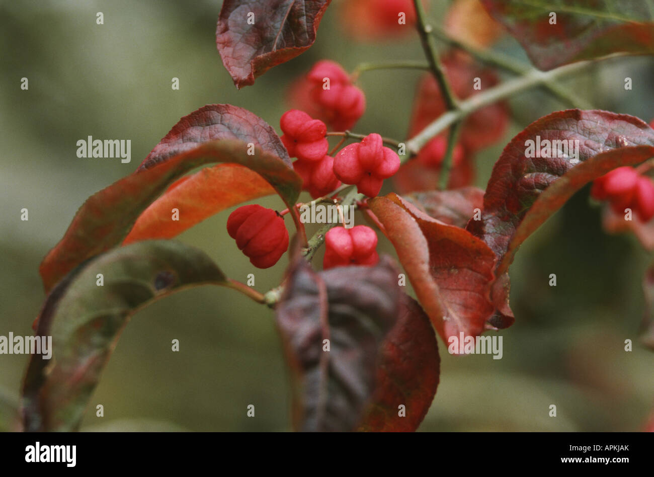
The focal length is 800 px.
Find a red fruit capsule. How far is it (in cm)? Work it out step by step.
Position in the image: (335, 95)
Edge pixels: (316, 63), (352, 126)
Size in the image = √((352 - 316)² + (126 - 63)²) = 73 px
Actual size ≈ 1.8 cm
Distance from the camera = focal length · actual size / size in the image = 800 · 1.8 / 73 = 19.7 cm
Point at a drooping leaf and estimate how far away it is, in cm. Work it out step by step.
Position in the image: (163, 171)
Edge pixels: (39, 269), (273, 130)
Size in the image = √((273 - 39)² + (269 - 130)²) = 272 px
Actual size ≈ 5.1 cm
Distance from the camera = focal length · actual size / size in the image = 800 · 5.1 / 272 = 15.0 cm
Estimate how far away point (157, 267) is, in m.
0.143
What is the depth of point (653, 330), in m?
0.182
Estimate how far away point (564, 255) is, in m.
0.289
